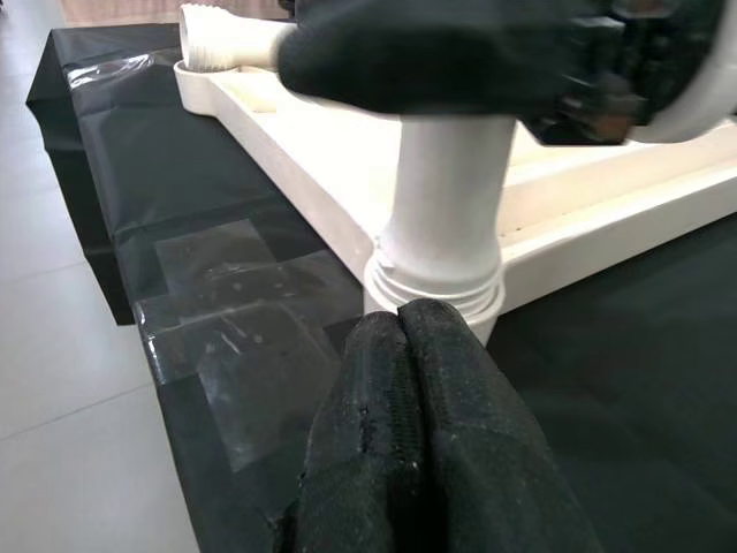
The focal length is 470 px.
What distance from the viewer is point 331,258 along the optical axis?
23.2 cm

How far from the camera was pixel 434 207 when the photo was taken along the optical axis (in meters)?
0.137

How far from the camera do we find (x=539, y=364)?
0.608ft

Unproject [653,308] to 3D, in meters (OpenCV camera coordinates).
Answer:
(0.130, 0.013, 0.217)

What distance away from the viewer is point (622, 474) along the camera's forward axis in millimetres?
152

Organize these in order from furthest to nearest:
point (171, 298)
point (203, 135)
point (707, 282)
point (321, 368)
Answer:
point (203, 135) → point (707, 282) → point (171, 298) → point (321, 368)

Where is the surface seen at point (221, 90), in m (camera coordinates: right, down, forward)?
(-0.111, -0.137, 0.329)

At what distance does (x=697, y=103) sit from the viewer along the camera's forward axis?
9.5cm

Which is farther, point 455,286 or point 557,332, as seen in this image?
point 557,332

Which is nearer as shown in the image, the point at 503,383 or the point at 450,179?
the point at 503,383

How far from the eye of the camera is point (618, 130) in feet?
0.327

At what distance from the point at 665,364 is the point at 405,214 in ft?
0.431

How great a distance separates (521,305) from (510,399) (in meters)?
0.152

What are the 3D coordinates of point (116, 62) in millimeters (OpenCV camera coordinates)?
(-259, -218, 455)

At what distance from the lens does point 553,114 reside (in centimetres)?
9.8

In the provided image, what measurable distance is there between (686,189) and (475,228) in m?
0.164

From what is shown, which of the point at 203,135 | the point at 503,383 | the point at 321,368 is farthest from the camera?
the point at 203,135

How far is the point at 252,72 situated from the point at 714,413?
1.172 ft

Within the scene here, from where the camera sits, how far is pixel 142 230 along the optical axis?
0.793ft

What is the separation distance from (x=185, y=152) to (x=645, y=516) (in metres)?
0.316

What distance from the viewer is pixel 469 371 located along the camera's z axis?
6.8 centimetres

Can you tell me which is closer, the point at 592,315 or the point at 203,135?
the point at 592,315

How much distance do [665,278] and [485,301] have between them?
13.6 centimetres
